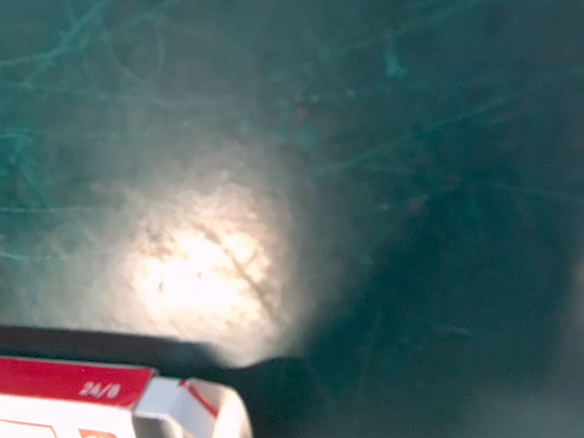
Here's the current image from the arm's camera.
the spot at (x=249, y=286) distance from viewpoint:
8cm.
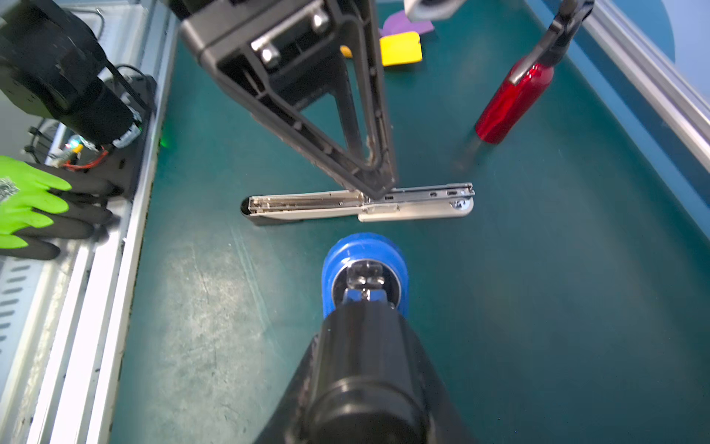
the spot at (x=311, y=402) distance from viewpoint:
6cm.
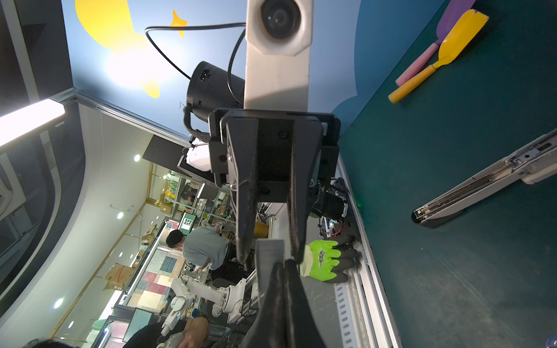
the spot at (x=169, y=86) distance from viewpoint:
69cm.
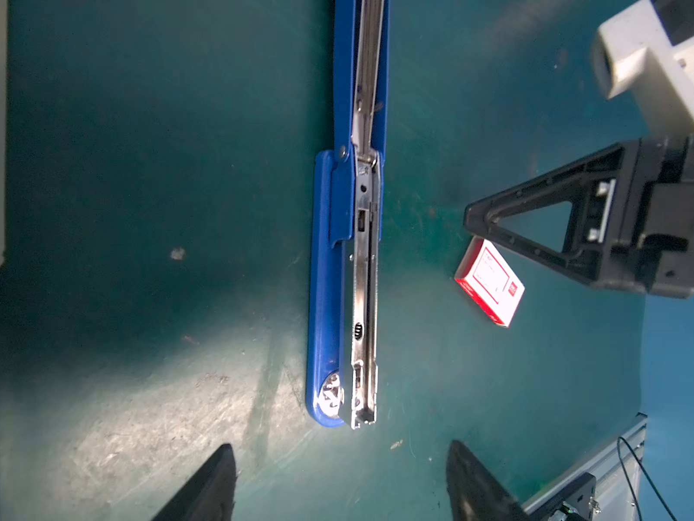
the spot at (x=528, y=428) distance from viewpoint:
30cm.
